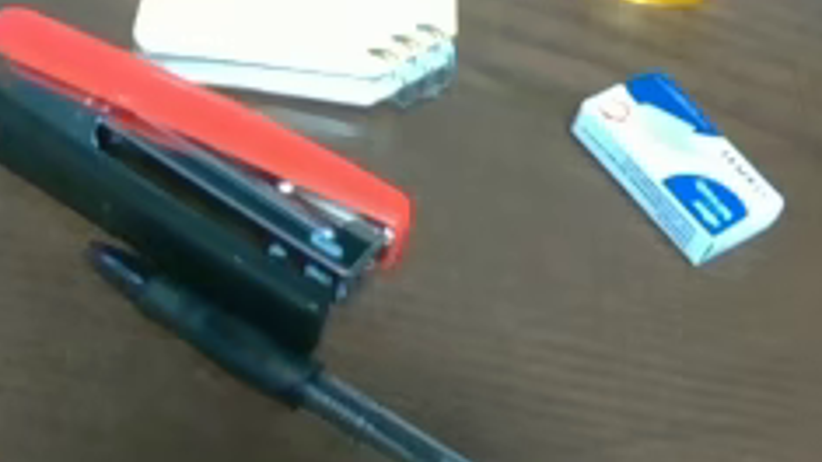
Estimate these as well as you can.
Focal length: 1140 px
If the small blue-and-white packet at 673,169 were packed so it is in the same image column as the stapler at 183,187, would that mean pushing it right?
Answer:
no
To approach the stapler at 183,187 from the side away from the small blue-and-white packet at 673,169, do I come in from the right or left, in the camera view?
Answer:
left
